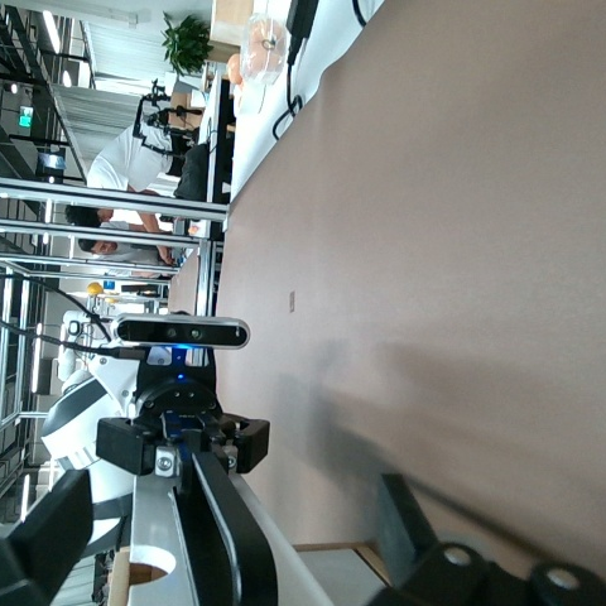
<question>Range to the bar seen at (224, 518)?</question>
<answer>approximately 7.9 in</answer>
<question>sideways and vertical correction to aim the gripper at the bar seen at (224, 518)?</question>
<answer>0.3 in left, 1.3 in down</answer>
